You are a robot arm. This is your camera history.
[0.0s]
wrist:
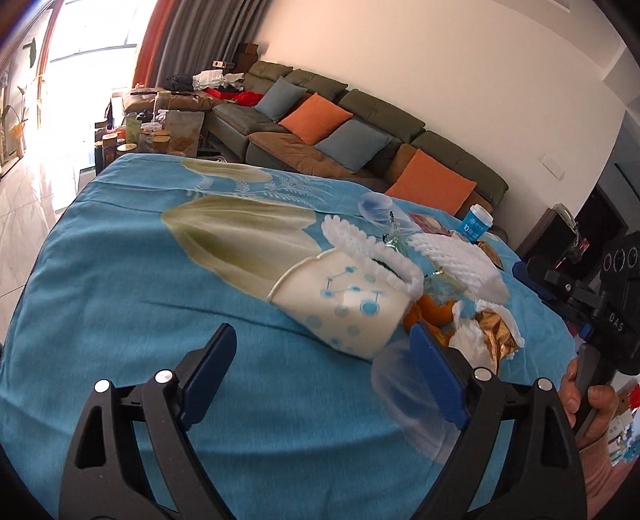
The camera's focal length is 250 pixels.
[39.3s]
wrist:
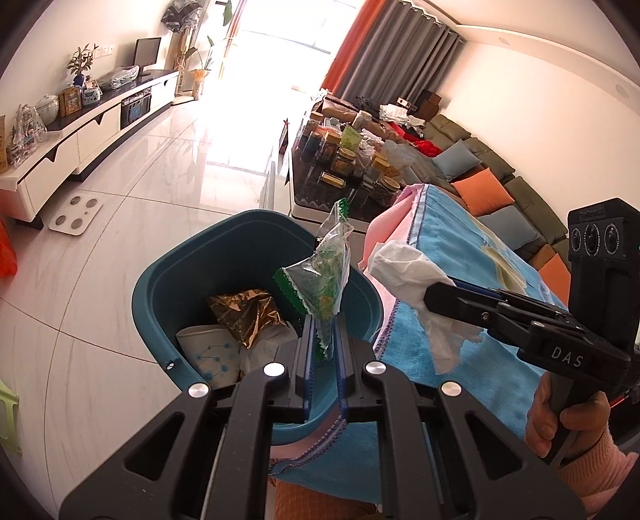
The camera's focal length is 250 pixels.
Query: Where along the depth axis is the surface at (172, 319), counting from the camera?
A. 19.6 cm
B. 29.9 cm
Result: A
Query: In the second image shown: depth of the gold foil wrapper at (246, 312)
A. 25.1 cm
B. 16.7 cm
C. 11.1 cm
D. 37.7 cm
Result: A
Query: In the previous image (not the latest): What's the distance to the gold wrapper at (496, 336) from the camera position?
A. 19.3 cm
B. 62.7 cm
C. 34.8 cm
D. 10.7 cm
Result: A
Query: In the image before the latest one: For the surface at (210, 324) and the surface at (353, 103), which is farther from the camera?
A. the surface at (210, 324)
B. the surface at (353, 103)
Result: B
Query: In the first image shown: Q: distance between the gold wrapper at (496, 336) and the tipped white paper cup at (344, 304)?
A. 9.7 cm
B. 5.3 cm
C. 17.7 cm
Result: C
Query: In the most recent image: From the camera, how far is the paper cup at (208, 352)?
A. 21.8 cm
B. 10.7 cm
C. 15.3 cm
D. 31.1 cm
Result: A
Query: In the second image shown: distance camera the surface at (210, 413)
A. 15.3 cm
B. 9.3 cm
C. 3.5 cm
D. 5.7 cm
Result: D
